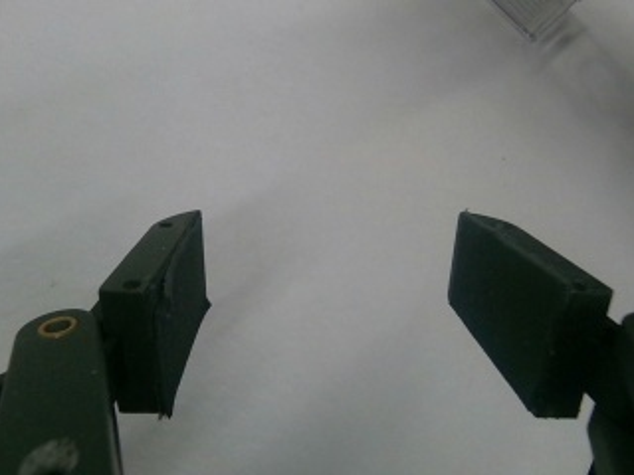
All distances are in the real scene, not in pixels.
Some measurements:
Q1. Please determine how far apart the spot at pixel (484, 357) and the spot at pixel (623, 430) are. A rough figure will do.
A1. Looks like 0.13 meters.

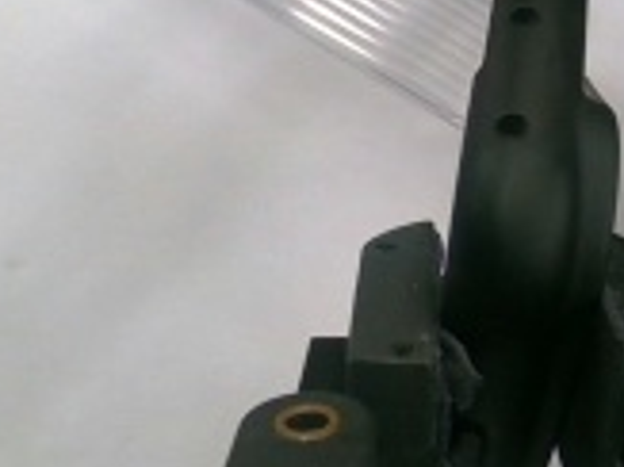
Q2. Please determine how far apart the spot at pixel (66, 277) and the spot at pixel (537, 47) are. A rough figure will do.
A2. Looks like 0.20 meters.

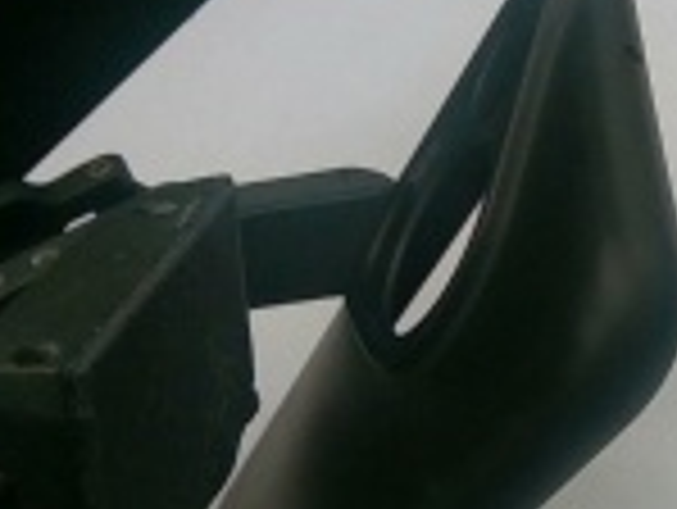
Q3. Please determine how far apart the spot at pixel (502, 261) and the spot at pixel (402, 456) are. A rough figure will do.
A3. Looks like 0.03 meters.

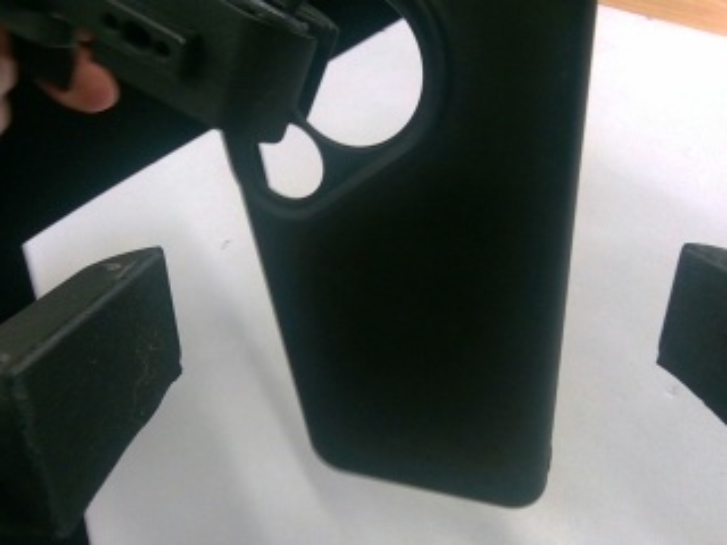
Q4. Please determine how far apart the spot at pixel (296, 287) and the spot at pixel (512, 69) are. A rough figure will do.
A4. Looks like 0.07 meters.

